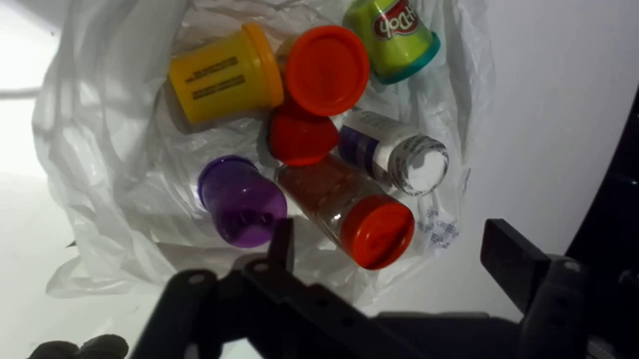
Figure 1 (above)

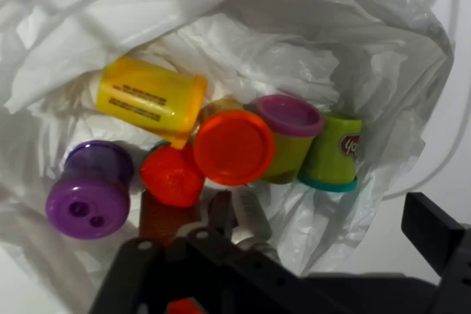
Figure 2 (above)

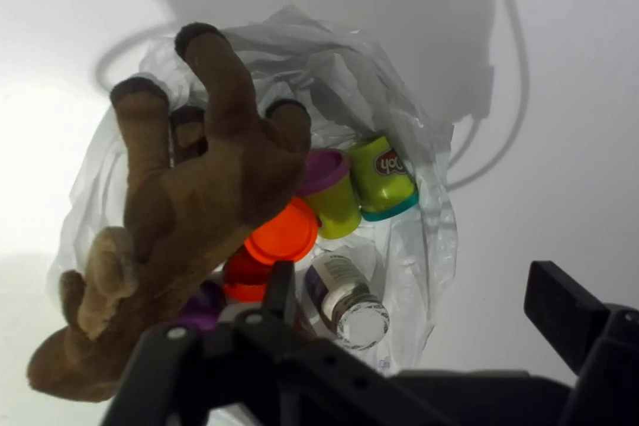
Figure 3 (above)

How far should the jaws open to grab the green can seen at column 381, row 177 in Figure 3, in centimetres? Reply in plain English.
The span of the green can seen at column 381, row 177 in Figure 3 from edge to edge is 4.1 cm.
